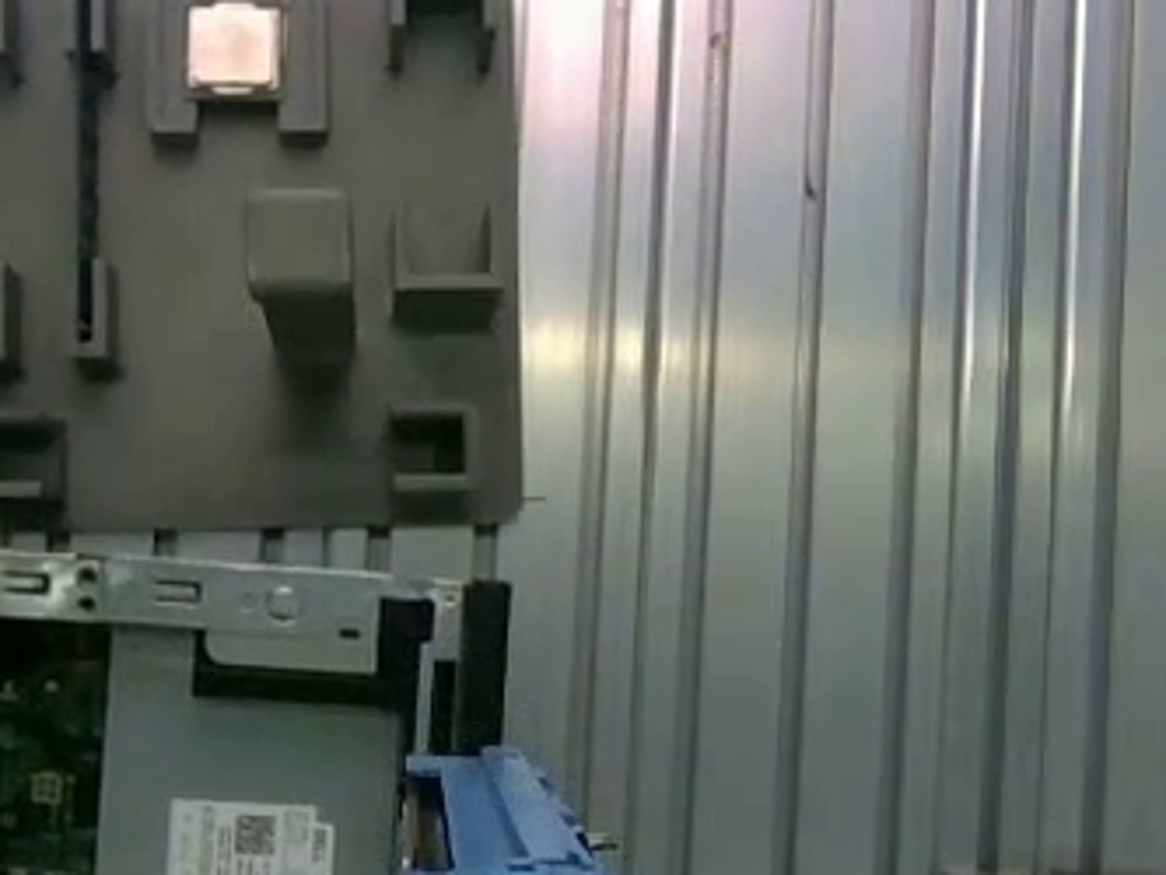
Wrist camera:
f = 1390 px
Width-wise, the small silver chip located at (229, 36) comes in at 3.3cm.
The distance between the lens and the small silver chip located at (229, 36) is 50.5cm.
